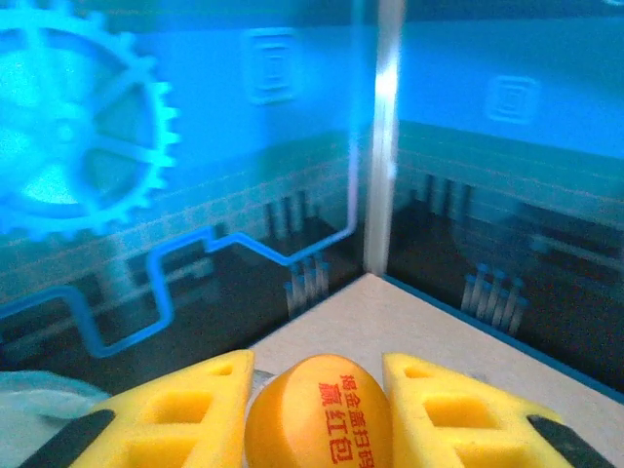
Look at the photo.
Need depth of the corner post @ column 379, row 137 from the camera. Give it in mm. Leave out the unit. 860
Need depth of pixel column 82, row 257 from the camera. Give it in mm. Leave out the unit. 523
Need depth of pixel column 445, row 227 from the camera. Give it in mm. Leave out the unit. 843
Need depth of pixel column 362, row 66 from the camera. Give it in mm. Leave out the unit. 766
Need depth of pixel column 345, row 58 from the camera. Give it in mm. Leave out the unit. 730
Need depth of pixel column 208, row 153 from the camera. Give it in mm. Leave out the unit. 602
